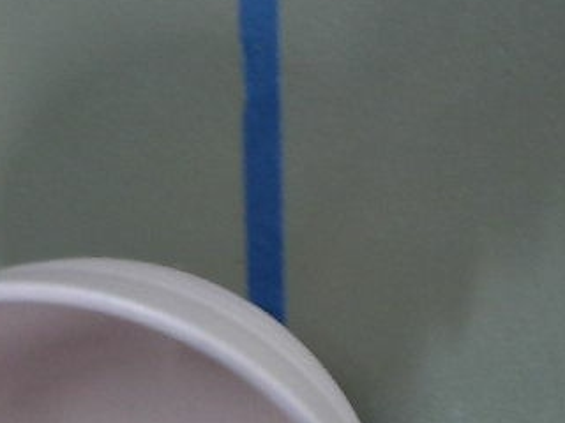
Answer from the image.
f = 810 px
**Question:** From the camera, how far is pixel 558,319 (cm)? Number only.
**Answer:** 19.4

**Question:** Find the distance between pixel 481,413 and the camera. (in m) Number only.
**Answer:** 0.203

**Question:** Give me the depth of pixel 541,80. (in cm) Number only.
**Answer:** 18.1

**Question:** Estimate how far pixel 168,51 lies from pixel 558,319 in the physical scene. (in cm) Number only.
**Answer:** 11.3

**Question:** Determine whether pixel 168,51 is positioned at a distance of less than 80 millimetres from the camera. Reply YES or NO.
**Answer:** NO

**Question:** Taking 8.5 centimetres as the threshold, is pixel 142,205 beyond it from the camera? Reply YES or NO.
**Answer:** YES

